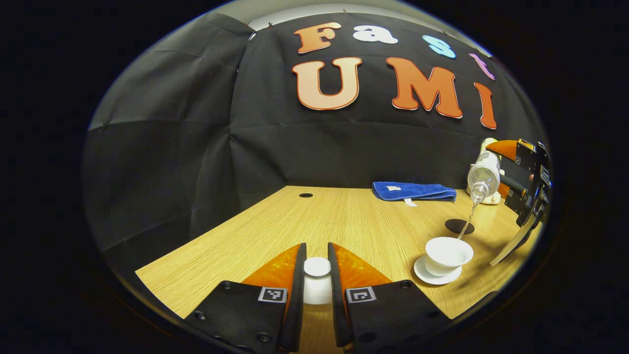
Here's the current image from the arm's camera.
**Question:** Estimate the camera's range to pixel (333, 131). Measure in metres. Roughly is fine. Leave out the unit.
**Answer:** 0.65

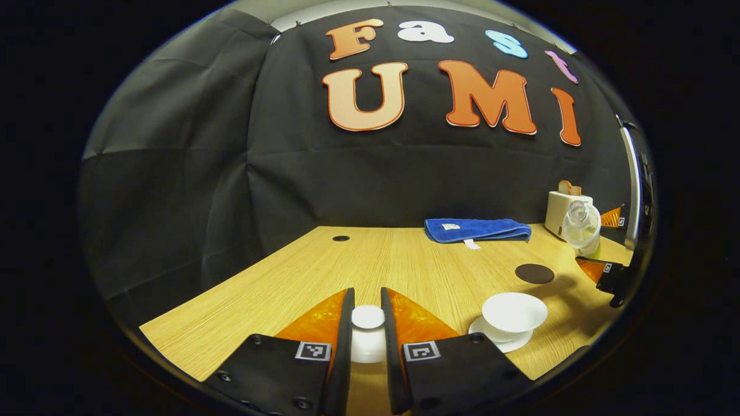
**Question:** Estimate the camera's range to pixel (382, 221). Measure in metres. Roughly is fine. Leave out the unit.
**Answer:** 0.73

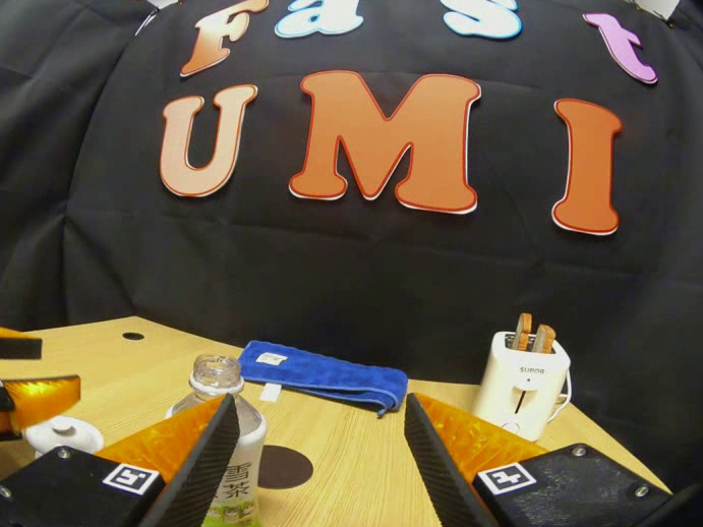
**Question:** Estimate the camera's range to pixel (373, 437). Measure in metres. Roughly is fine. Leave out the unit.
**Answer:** 0.37

